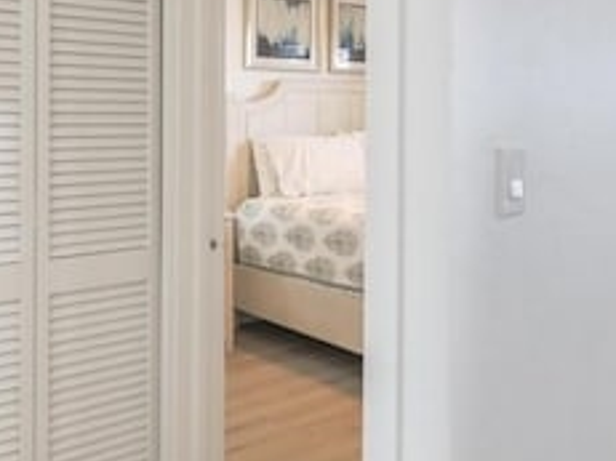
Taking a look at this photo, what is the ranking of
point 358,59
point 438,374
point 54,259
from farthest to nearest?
point 358,59 > point 54,259 > point 438,374

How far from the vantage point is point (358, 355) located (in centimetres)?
406

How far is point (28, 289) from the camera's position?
6.36 ft

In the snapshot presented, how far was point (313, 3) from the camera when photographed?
5328 millimetres

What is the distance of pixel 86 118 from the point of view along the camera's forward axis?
1.95 metres

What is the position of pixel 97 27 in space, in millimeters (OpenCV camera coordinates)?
(-492, -494, 1939)

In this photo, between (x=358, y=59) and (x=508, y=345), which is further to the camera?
(x=358, y=59)

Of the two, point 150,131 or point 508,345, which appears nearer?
point 508,345

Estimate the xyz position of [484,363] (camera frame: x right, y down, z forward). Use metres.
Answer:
(0.30, 0.22, 1.31)

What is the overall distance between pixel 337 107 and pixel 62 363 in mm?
3818

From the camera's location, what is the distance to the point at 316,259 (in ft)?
13.4

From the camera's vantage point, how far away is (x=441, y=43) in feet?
3.90

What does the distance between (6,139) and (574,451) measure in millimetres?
1383

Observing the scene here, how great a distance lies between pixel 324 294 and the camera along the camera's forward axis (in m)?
4.02

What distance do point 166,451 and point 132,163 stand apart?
0.73 meters

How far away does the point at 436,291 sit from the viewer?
1.24 m

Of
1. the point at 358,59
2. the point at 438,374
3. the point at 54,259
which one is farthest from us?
the point at 358,59

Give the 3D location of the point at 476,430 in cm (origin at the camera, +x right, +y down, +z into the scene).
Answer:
(28, 33, 131)

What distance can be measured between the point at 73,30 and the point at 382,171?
976 mm

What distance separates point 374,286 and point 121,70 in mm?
986

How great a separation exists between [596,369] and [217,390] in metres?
1.02

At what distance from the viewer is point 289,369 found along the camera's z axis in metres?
4.02
